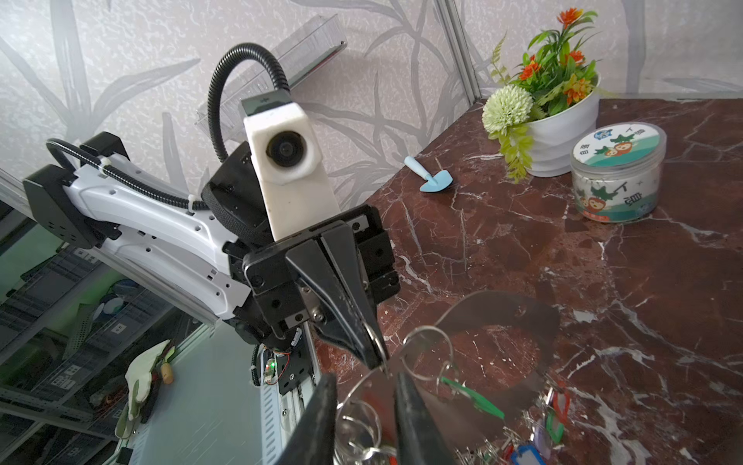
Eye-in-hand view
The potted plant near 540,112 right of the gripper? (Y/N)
Y
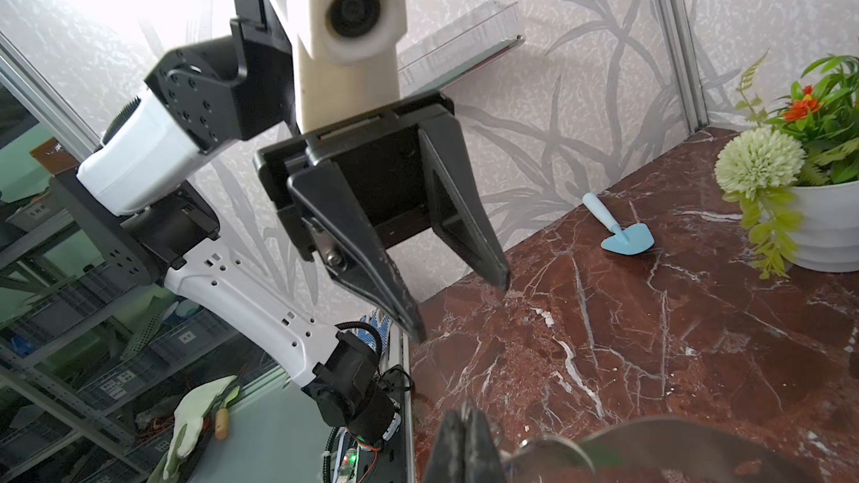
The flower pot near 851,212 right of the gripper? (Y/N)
Y
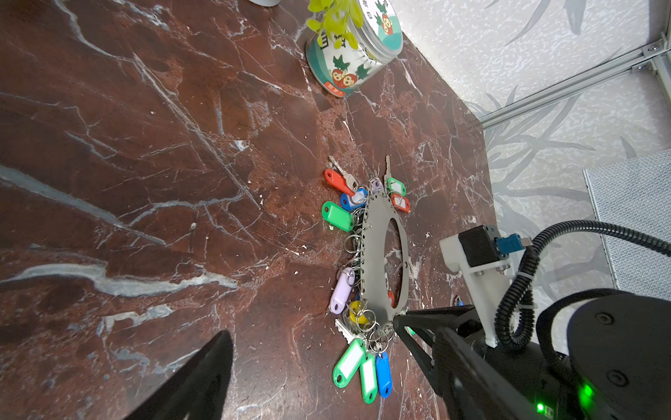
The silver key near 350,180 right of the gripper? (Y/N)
Y
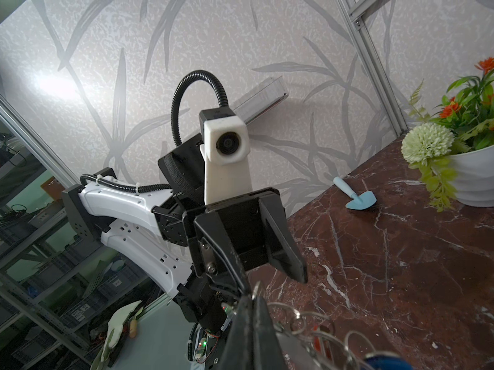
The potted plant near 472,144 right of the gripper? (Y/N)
Y
